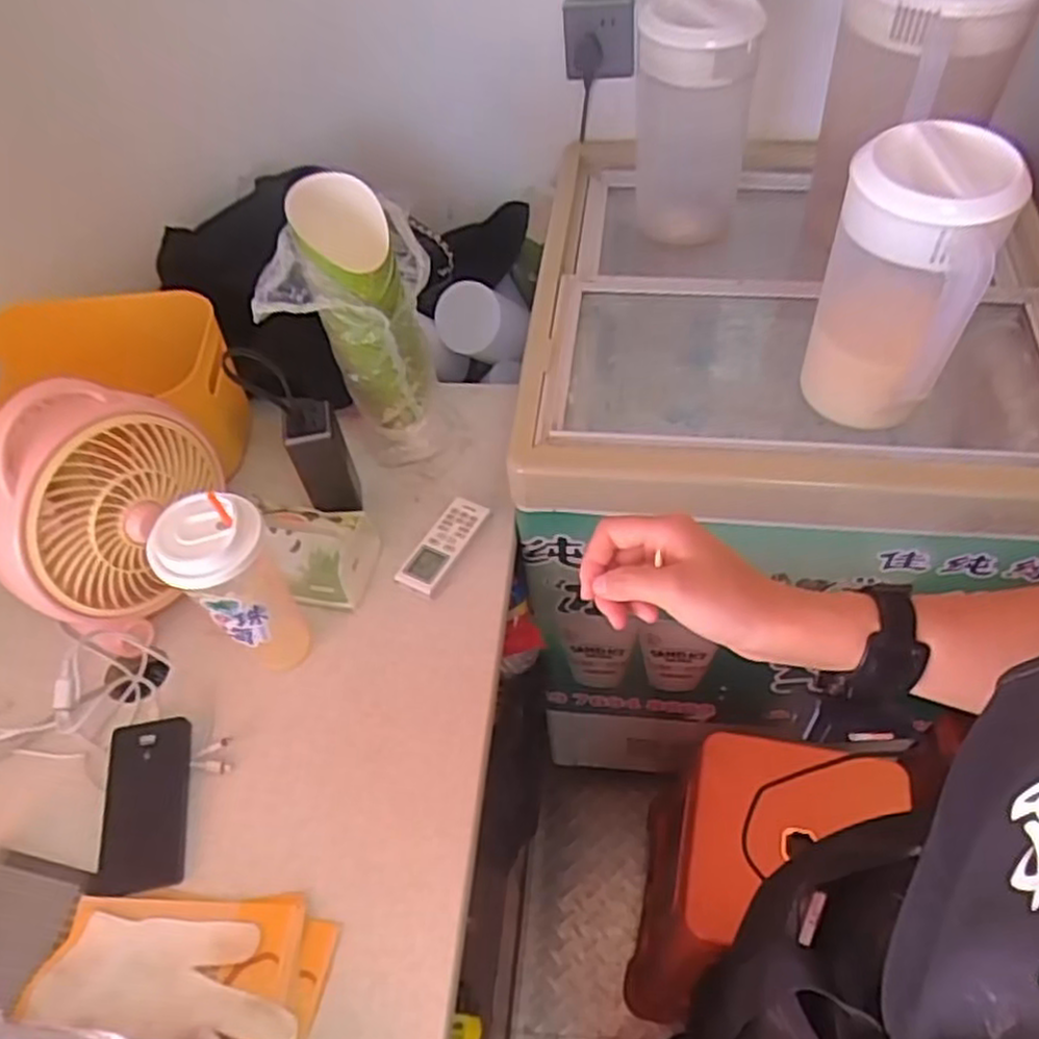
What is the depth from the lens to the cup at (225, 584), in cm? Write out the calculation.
Edge pixels: (156, 520), (311, 645)
Actual size across the view ~ 17.6 cm
Size in the image = sqrt((311 - 156)**2 + (645 - 520)**2) = 199 px
Focal length ~ 770 px
Depth = focal length * actual size / size in the image = 770 * 17.6 / 199 = 68.1 cm
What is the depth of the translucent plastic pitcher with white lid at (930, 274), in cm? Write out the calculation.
Edge pixels: (967, 123), (826, 419)
Actual size across the view ~ 28.1 cm
Size in the image = sqrt((967 - 826)**2 + (419 - 123)**2) = 328 px
Depth = focal length * actual size / size in the image = 770 * 28.1 / 328 = 66.0 cm
